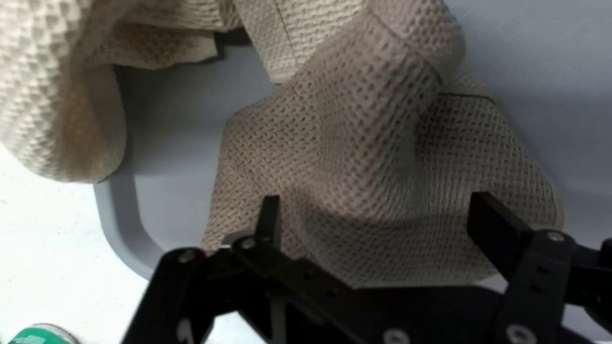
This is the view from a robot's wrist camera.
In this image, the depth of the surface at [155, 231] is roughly 10.2 in.
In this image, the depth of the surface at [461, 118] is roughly 7.1 in.
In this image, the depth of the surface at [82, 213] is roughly 10.2 in.
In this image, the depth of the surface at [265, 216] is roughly 5.3 in.
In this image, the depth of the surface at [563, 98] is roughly 7.8 in.
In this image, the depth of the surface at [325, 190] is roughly 6.4 in.
